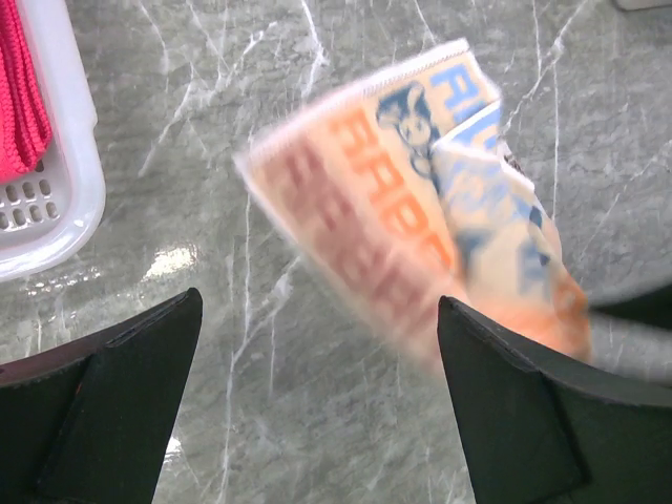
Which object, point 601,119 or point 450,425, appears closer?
point 450,425

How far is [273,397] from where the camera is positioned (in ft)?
1.00

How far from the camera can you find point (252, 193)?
0.32 metres

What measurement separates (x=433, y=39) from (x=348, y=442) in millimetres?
362

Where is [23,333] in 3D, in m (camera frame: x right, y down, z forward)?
(-0.202, 0.051, 0.264)

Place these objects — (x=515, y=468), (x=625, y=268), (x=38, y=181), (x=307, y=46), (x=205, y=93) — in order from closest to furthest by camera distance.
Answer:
1. (x=515, y=468)
2. (x=38, y=181)
3. (x=205, y=93)
4. (x=307, y=46)
5. (x=625, y=268)

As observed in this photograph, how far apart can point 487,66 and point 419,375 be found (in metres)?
0.30

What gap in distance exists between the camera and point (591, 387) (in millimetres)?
70

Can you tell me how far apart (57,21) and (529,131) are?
0.39 metres

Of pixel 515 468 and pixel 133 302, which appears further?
pixel 133 302

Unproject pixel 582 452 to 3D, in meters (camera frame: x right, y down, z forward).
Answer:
(0.038, 0.030, 0.063)

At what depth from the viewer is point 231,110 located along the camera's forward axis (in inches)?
12.55

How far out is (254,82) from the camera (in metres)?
0.33

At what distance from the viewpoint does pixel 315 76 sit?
1.123 feet

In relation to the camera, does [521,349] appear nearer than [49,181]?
Yes

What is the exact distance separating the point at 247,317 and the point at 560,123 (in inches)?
14.26

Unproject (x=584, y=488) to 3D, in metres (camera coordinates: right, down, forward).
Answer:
(0.041, 0.038, 0.066)

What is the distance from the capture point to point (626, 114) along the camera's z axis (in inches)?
17.48

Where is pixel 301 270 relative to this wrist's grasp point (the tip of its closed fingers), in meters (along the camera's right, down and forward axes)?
(-0.020, -0.005, 0.172)

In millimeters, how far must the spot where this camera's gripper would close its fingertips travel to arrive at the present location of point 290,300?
171

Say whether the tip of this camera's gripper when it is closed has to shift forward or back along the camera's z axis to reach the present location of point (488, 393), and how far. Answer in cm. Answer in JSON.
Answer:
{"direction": "back", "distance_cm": 4.9}

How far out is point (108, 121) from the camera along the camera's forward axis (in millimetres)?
292

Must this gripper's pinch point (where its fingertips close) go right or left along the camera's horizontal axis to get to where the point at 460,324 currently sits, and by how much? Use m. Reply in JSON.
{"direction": "right", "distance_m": 0.044}

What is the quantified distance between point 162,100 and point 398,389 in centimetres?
29.0

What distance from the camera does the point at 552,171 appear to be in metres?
0.41

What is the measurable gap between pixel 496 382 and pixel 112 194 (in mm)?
283

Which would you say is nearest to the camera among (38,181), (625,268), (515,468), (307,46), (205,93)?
(515,468)
